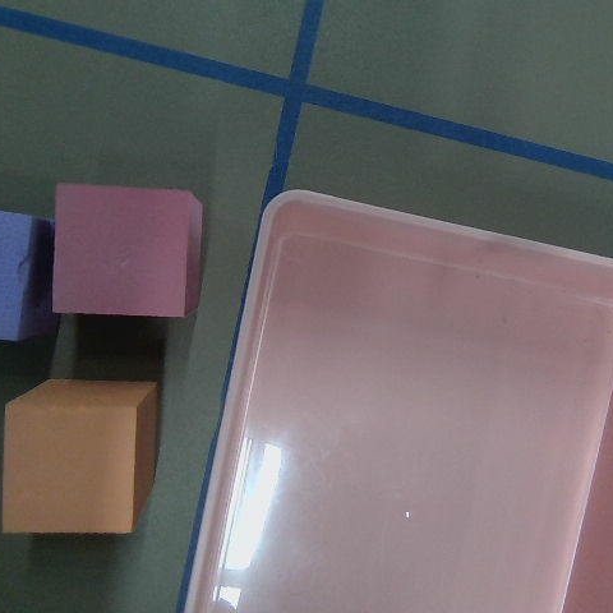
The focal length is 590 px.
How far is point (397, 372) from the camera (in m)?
0.352
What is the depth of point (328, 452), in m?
0.351
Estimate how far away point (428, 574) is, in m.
0.363
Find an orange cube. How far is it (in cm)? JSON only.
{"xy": [79, 437], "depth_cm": 28.0}
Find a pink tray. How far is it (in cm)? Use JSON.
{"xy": [479, 422], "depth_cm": 36.0}
